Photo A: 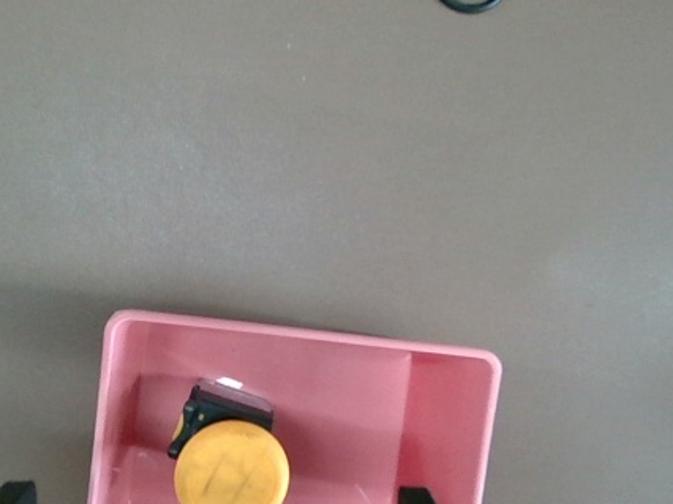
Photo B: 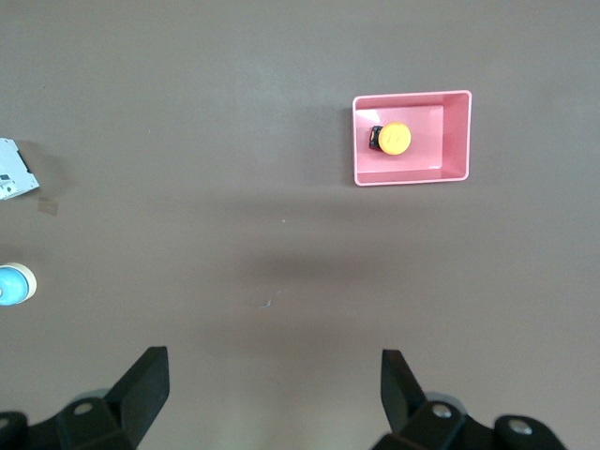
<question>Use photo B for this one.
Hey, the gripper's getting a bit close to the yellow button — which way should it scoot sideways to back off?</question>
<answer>left</answer>
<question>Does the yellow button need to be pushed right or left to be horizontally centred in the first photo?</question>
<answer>right</answer>
